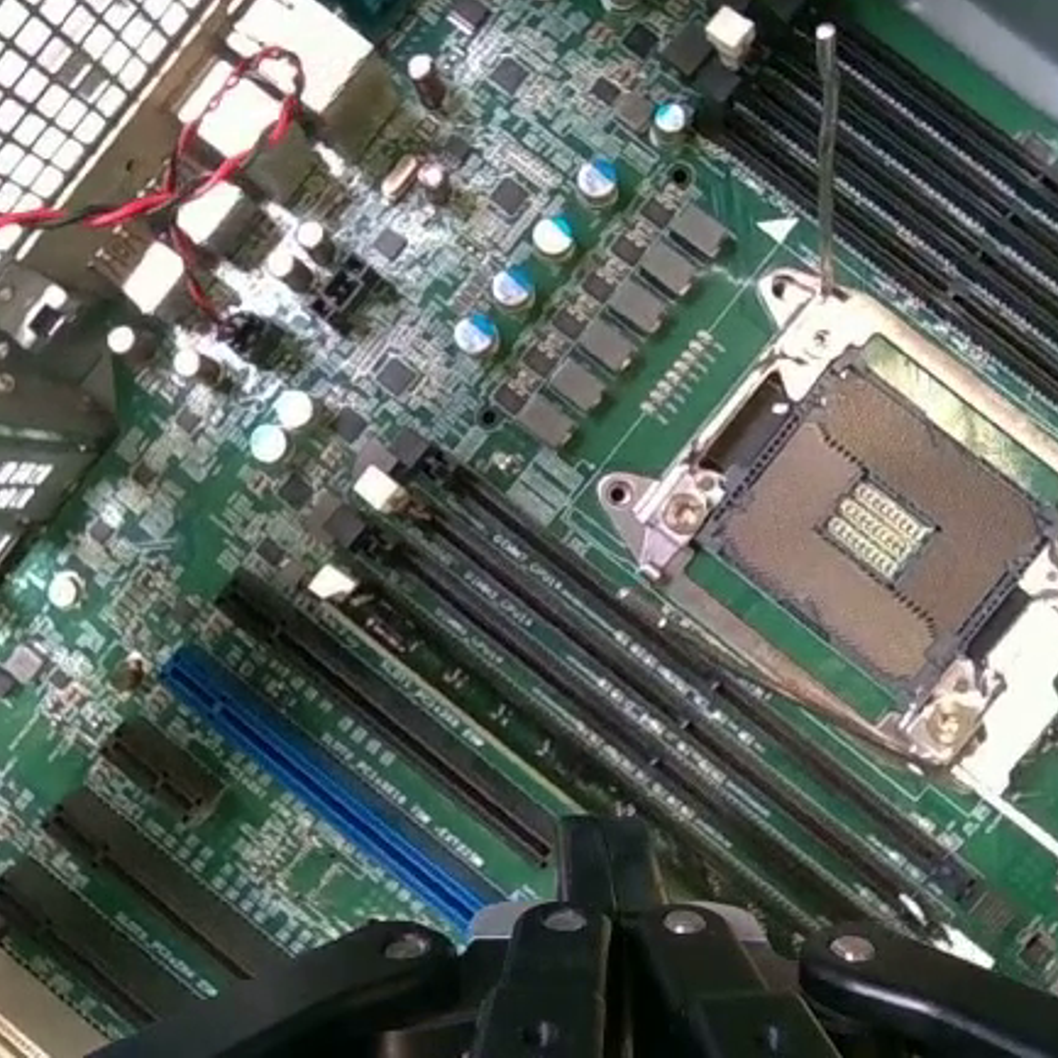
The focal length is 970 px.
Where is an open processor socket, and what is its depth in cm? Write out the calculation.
Pixel: (890, 526)
Edges: (768, 677), (998, 392)
Span in pixels = √((998 − 768)² + (677 − 392)²) = 366 px
Real span ≈ 7.8 cm
Distance = focal length × real span / span in pixels = 970 × 7.8 / 366 = 20.7 cm
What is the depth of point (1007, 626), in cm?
20.0
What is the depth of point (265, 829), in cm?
21.1
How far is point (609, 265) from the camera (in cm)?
20.9
